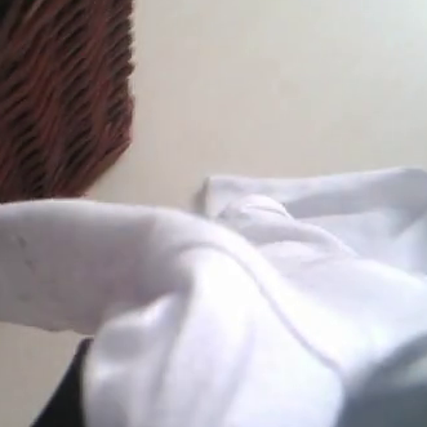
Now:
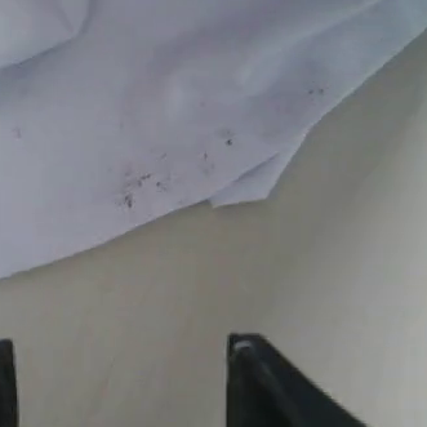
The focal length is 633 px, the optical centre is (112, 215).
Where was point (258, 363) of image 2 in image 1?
on the gripper
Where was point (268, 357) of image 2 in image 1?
on the gripper
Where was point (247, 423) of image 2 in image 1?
on the gripper
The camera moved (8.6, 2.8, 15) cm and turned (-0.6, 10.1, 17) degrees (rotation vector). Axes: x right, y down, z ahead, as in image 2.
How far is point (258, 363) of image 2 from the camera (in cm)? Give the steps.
Same point in image 1: it moves with the camera, so can't triangulate
Estimated depth ≈ 10.2 cm
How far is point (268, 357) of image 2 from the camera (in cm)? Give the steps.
Same point in image 1: it moves with the camera, so can't triangulate
Estimated depth ≈ 10.4 cm
